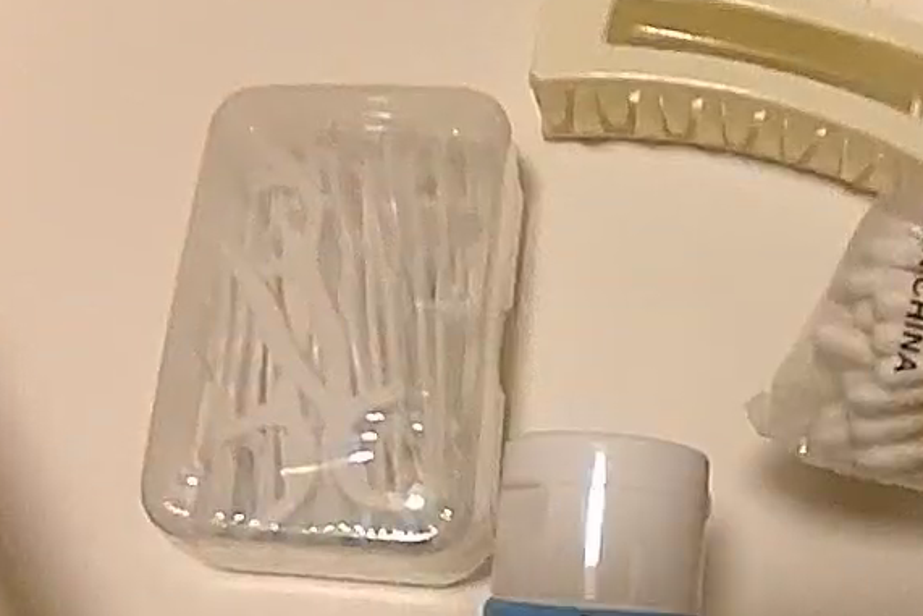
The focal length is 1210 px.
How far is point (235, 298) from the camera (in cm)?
19.9
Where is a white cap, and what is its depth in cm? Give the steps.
Position in the image: (602, 518)
Endpoints: (497, 511), (704, 529)
Span in the image = sqrt((704 - 497)^2 + (529 - 511)^2) = 208 px
Actual span: about 2.5 cm
Distance = focal length * actual span / span in the image = 1210 * 2.5 / 208 = 14.5 cm
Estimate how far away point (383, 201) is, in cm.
20.6
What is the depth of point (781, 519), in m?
0.211
